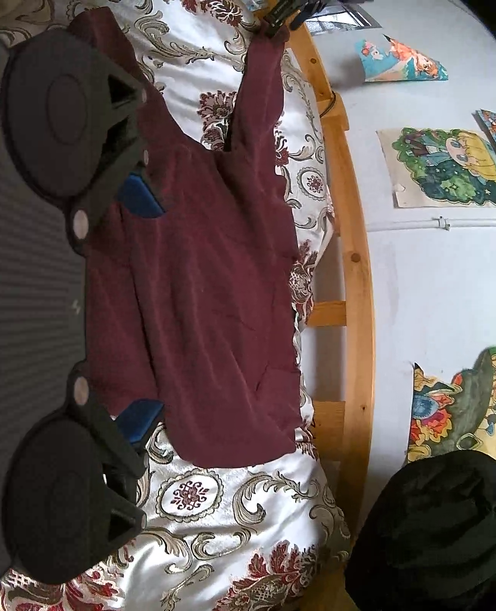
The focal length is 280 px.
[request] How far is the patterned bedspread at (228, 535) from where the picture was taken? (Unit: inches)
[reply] ~9.6 inches
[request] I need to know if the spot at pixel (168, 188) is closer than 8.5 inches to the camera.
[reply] no
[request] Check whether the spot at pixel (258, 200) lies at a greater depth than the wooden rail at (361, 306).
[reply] no
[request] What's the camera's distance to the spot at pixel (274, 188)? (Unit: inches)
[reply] ~17.1 inches
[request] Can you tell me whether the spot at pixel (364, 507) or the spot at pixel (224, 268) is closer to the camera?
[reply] the spot at pixel (224, 268)
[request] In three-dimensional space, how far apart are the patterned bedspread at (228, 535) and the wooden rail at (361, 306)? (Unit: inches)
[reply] ~17.3 inches
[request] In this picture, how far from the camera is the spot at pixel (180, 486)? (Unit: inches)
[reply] ~10.2 inches
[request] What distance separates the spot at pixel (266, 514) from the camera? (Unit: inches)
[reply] ~11.5 inches
